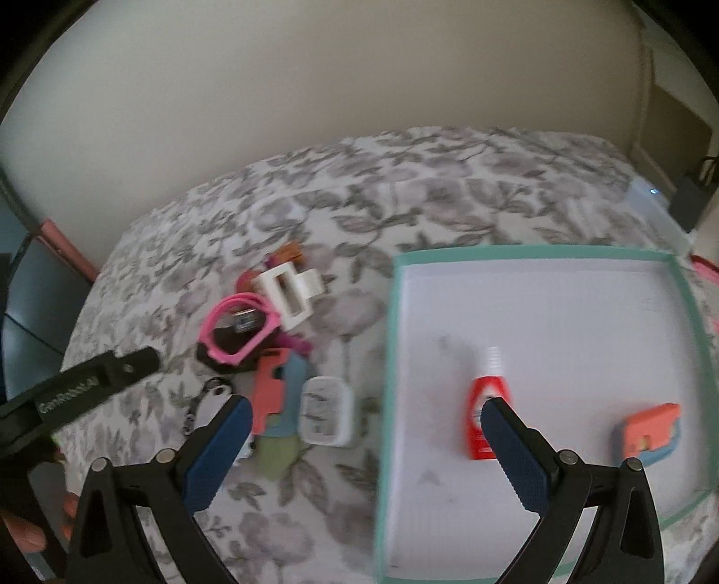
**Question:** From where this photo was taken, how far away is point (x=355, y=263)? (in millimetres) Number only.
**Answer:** 257

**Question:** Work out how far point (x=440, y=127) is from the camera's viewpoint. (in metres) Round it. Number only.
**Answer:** 0.36

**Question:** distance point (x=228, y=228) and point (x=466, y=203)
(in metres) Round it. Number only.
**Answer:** 0.33

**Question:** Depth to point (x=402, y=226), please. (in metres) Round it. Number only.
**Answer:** 0.26

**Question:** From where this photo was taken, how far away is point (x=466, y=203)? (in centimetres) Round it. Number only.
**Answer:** 26

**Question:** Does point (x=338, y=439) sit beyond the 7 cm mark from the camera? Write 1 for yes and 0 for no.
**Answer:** 1

